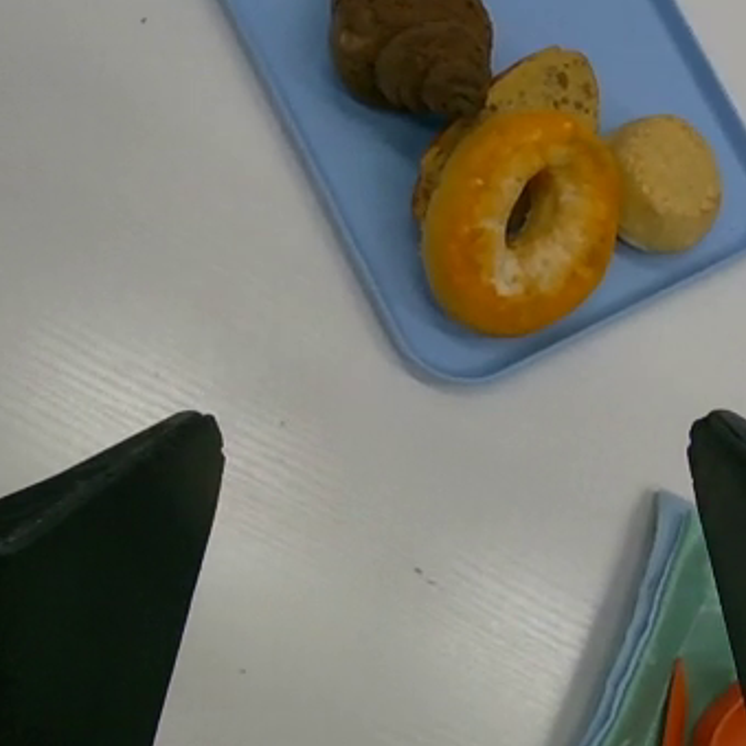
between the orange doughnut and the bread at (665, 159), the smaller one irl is the bread.
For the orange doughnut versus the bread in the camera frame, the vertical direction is down.
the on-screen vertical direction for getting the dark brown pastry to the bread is down
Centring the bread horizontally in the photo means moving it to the left.
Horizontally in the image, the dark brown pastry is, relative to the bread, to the left.
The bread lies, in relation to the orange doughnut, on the right side of it in the image.
